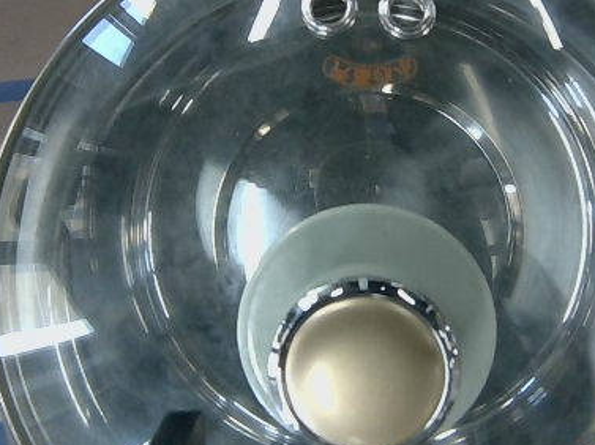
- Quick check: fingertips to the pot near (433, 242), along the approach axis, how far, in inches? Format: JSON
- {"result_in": 1.2}
